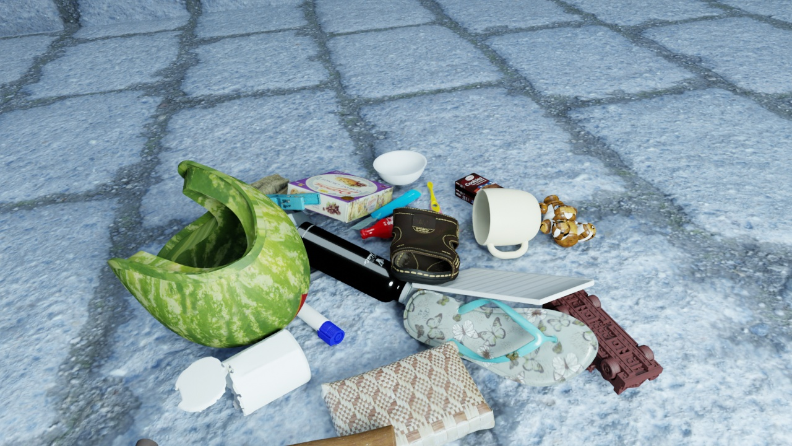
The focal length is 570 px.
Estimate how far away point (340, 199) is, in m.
1.058
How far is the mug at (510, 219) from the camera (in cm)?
95.9
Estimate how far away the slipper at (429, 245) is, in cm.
87.7
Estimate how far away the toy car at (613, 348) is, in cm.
74.4
